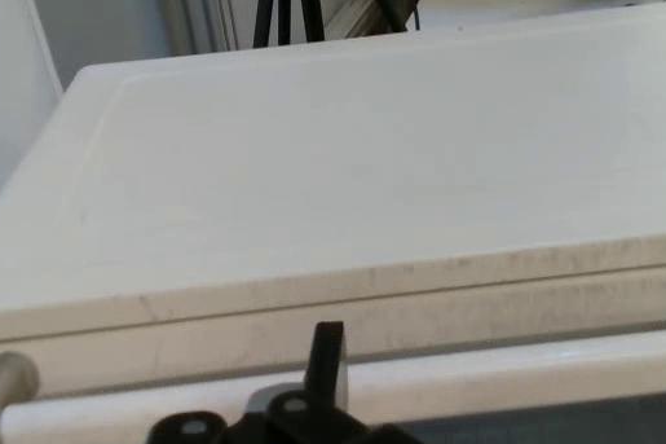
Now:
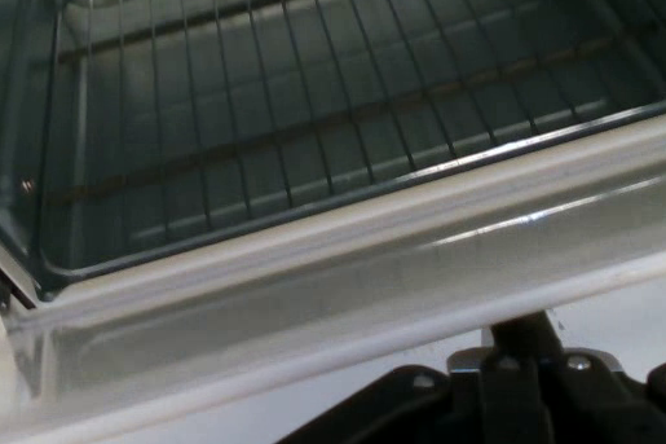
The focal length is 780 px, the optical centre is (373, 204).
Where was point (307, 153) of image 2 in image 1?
out of view
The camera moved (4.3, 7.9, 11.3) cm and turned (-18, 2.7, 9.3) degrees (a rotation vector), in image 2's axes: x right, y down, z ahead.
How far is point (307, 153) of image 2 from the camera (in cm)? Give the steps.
Same point in image 1: out of view, so can't triangulate
Depth by eye ~ 45.0 cm
